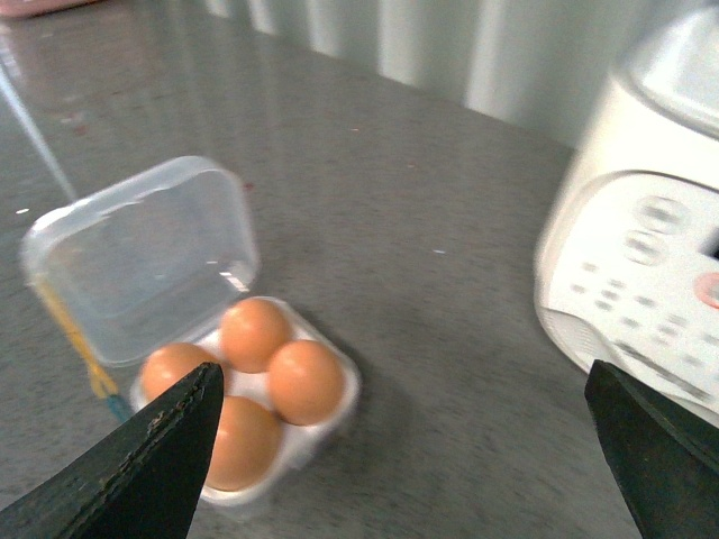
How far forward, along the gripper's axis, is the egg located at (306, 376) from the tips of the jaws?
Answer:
9.7 centimetres
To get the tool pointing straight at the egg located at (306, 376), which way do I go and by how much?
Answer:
left: 3.6 centimetres; down: 9.1 centimetres
